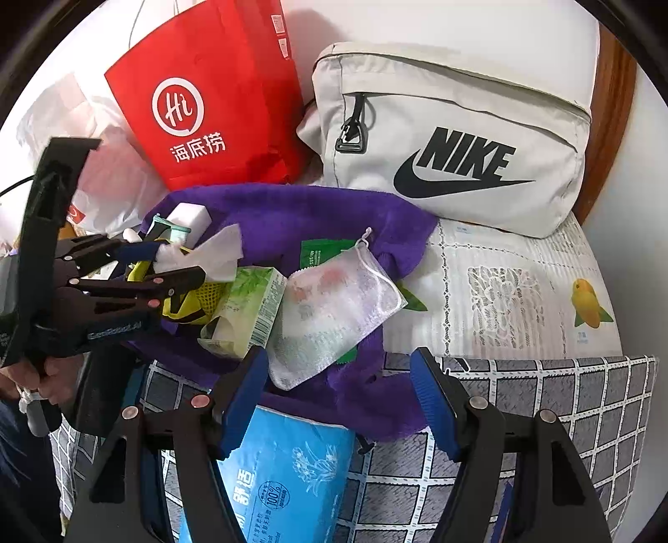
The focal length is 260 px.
How distant is the blue tissue pack at column 284, row 472 from the spot at pixel column 270, row 439, in cm?
2.0
Is the spot at pixel column 200, row 140 or the blue tissue pack at column 284, row 472 the nearer one?
blue tissue pack at column 284, row 472
Depth estimate for the spot at pixel column 327, row 435, please. (Unit: cm)
11.6
In this picture, how far from the camera is the spot at pixel column 211, row 304, in cm?
21.0
Of the spot at pixel column 213, row 459 and the spot at pixel column 340, row 312, which one is farther from the camera?
spot at pixel column 340, row 312
Camera-to-spot at pixel column 270, row 439 range, in cm?
11.3
Let me know the depth of the spot at pixel column 226, row 248. (Unit: cm)
19.9
Length of the straight line joining the spot at pixel column 327, row 435 and the spot at pixel column 226, row 248, in cm?
16.2
